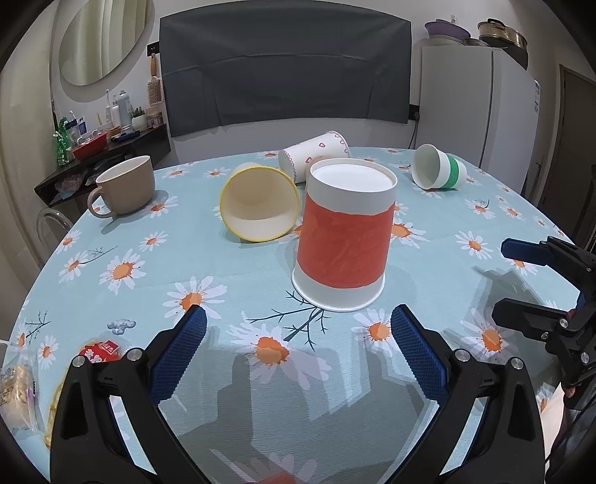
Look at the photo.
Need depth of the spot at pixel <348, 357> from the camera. 5.2 in
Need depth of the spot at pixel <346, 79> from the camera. 32.3 in
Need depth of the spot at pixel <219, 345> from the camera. 5.4 in
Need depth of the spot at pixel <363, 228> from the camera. 4.8 in
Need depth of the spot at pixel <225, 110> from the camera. 32.6 in
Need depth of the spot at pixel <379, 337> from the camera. 5.5 in
